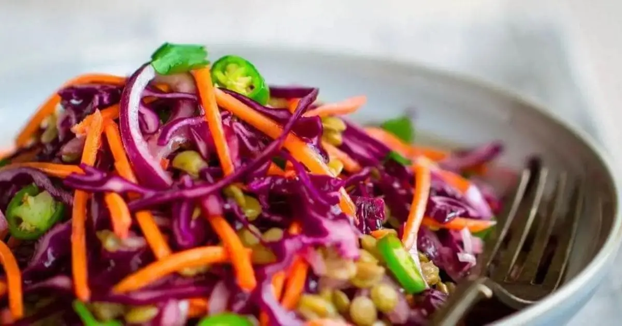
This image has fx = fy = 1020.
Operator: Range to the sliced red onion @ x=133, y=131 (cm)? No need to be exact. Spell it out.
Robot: twenty-three centimetres
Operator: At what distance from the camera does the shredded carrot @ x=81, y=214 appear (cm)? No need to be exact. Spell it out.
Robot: twenty-three centimetres
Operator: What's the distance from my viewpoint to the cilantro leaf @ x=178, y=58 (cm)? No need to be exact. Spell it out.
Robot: twenty-six centimetres
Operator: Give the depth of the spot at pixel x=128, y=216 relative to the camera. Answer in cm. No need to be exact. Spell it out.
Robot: twenty-two centimetres
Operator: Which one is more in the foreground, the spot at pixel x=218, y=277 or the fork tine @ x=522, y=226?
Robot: the spot at pixel x=218, y=277
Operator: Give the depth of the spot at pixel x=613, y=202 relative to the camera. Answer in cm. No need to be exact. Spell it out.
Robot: twenty-seven centimetres
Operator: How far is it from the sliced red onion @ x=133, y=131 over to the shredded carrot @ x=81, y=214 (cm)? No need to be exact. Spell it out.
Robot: two centimetres
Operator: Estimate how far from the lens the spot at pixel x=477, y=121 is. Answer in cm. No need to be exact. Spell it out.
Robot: thirty-four centimetres
